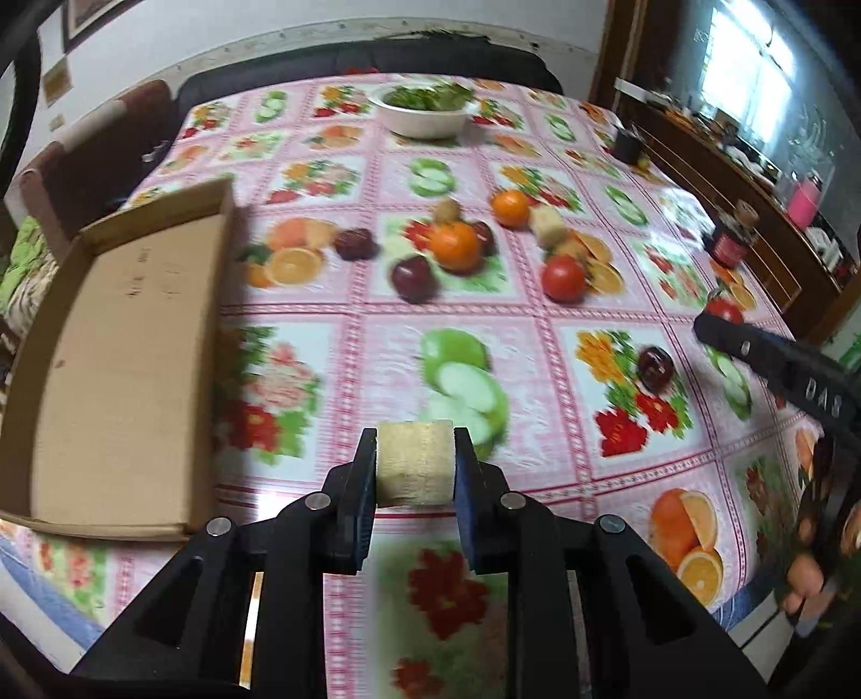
**Tell me the distance from the camera to the white bowl.**
~13.1 in

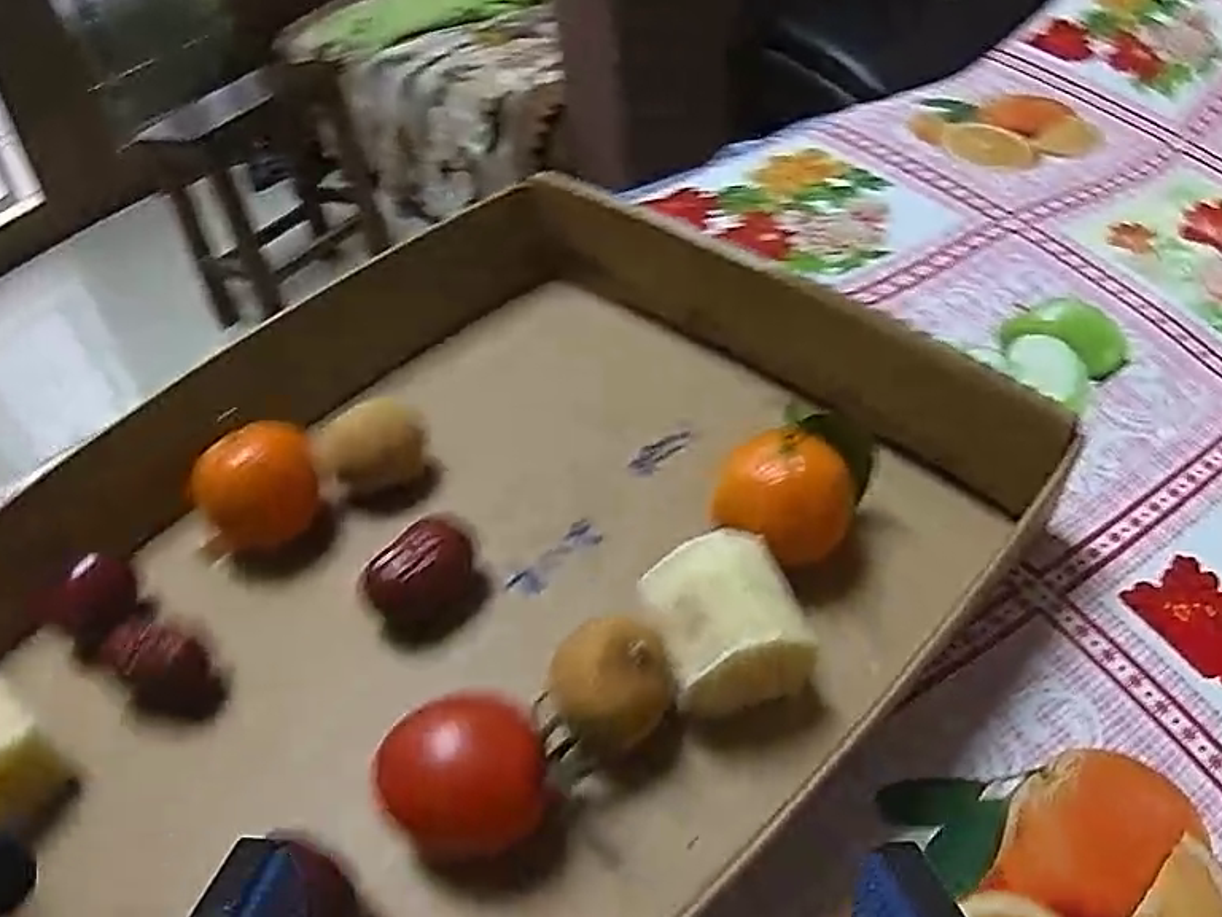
**Tell me the distance from the camera to the tomato located at column 462, row 771.**
~7.1 in

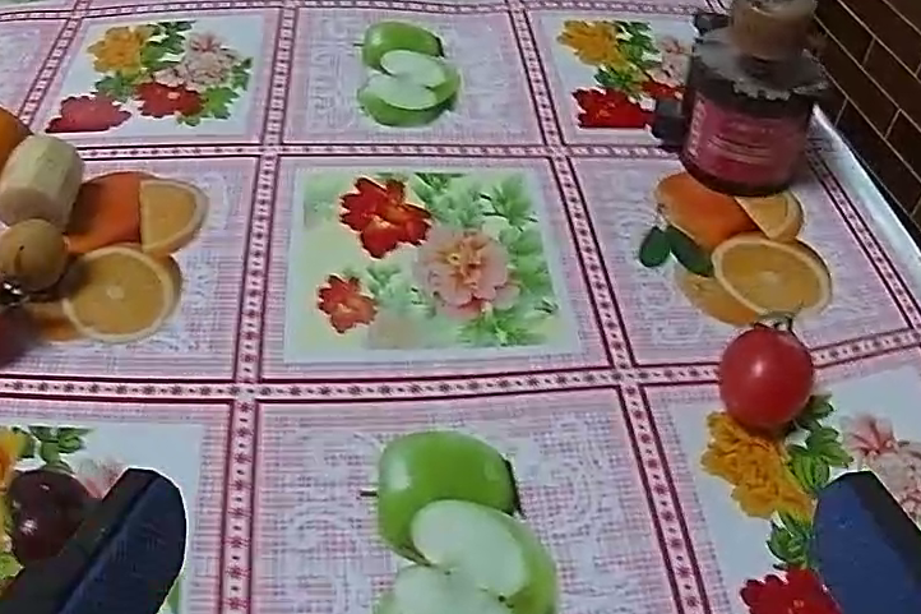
**Tell me the distance from the camera to the tomato located at column 762, row 374.**
~9.3 in

